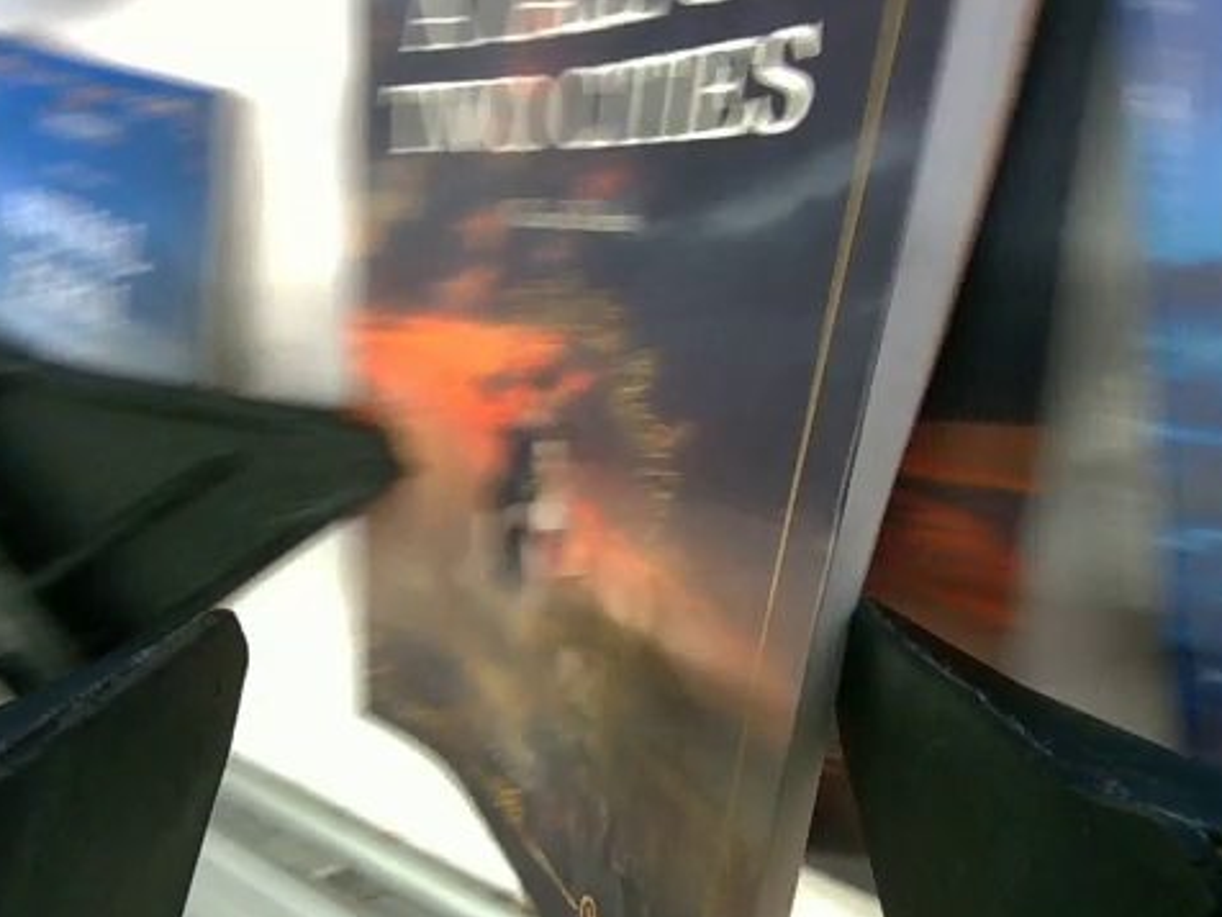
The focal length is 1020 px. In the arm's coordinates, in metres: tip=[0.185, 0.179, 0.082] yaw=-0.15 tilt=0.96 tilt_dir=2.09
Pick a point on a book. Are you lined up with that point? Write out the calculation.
Book: pixel (684, 114)
Where the gripper would land if it went straight down: (638, 589)
Offset right in the image ≈ 0.009 m
Offset up in the image ≈ 0.073 m
Image right, in the arm's axes = (cos(yaw), sin(yaw)) = (cos(-0.15), sin(-0.15)) = (0.989, -0.149)
Image up, in the arm's axes = (-sin(yaw), cos(yaw)) = (0.149, 0.989)
Move = offset right × image right + offset up × image up = 0.009 × (0.989, -0.149) + 0.073 × (0.149, 0.989) = (0.020, 0.071) m
Goal = tip + move = (0.185, 0.179) + (0.020, 0.071) = (0.205, 0.250) m
Length of the move = √(0.020² + 0.071²) = 0.074 m
Lined up (within 0.02 m)? 0.074 ≥ 0.02, so no
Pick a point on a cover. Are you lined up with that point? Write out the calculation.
Cover: pixel (91, 224)
Where the gripper would land if it went straight down: (638, 589)
Offset right in the image ≈ -0.210 m
Offset up in the image ≈ 0.074 m
Image right, in the arm's axes = (cos(yaw), sin(yaw)) = (cos(-0.15), sin(-0.15)) = (0.989, -0.149)
Image up, in the arm's axes = (-sin(yaw), cos(yaw)) = (0.149, 0.989)
Move = offset right × image right + offset up × image up = -0.210 × (0.989, -0.149) + 0.074 × (0.149, 0.989) = (-0.197, 0.104) m
Goal = tip + move = (0.185, 0.179) + (-0.197, 0.104) = (-0.012, 0.283) m
Length of the move = √((-0.197)² + 0.104²) = 0.223 m
Lined up (within 0.02 m)? 0.223 ≥ 0.02, so no
